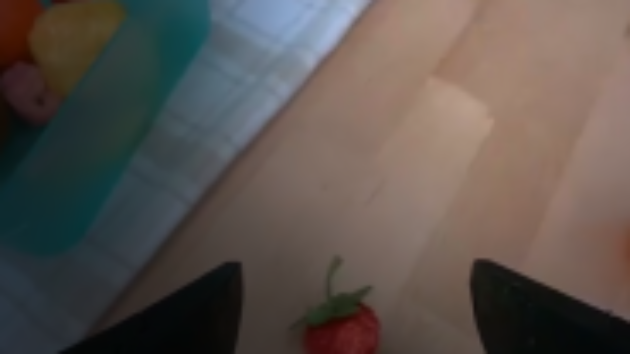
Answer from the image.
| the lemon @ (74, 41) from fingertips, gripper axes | 11.7 cm left, 6.3 cm up, 10.7 cm forward |
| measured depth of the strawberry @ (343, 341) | 16.6 cm |
